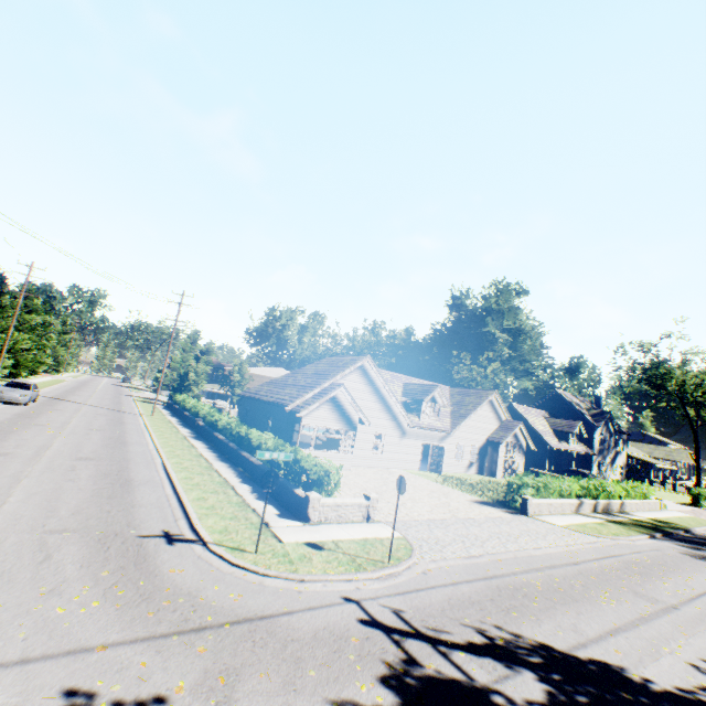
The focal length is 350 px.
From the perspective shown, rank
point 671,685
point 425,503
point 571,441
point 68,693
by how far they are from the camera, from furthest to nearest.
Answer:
point 571,441 → point 425,503 → point 671,685 → point 68,693

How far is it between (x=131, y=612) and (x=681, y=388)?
6577cm

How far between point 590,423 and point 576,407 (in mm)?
2617

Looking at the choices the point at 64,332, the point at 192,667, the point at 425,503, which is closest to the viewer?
the point at 192,667

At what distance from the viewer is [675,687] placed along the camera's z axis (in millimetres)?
6570

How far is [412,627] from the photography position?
7.05 m

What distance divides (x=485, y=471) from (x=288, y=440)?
20124 mm

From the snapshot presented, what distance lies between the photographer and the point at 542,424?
43.2 meters

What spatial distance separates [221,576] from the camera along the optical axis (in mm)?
7625

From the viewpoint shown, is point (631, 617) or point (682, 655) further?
point (631, 617)

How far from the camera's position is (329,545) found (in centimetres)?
1007

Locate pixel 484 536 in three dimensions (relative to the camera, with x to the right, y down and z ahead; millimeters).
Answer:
(5062, 7053, 13555)

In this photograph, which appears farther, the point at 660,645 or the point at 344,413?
the point at 344,413

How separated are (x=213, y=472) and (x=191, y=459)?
8.49 feet

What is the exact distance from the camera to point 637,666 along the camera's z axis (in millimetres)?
7004

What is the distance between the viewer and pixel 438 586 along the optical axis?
8.93 m

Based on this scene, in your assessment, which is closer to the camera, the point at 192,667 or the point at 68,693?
the point at 68,693

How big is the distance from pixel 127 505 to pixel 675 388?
67242 mm

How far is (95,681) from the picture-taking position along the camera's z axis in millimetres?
4602

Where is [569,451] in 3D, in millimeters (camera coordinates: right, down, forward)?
(24870, 11327, 40500)

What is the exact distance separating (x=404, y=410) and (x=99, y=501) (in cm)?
1979

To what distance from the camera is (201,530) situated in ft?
31.5

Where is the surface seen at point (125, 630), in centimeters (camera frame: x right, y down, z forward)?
(-360, 438, 558)
